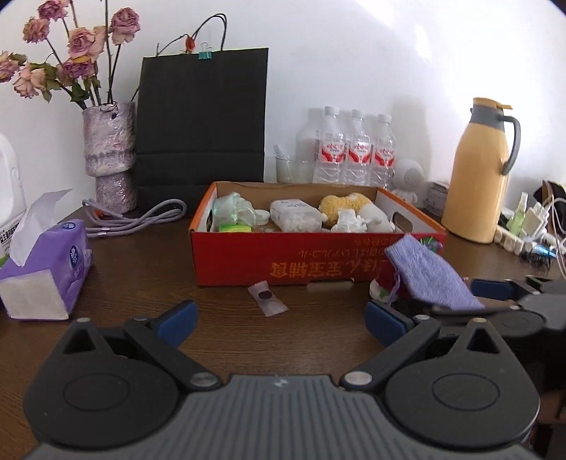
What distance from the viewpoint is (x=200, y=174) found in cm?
46.9

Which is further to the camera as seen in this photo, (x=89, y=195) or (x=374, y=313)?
(x=89, y=195)

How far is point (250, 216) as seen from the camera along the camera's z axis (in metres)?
0.411

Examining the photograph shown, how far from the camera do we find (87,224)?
0.439 meters

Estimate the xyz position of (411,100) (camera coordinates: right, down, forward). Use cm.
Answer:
(32.2, -34.2, 53.8)

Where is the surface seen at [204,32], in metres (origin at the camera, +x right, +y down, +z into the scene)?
(-0.171, -0.448, 0.428)

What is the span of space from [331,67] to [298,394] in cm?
61.9

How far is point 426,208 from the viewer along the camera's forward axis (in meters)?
0.645

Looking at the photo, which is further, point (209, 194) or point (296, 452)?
point (209, 194)

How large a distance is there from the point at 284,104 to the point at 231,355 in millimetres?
508

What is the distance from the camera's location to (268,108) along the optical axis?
0.529 m

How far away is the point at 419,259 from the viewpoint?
251mm

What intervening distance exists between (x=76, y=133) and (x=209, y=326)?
2.032 ft

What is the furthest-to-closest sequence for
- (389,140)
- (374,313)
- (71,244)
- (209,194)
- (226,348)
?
1. (389,140)
2. (209,194)
3. (71,244)
4. (226,348)
5. (374,313)

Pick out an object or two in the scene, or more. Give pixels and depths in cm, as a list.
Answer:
- table (142, 269): 31.7 cm

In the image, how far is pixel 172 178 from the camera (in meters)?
0.466

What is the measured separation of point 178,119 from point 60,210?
1.579ft

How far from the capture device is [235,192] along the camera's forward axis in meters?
0.474
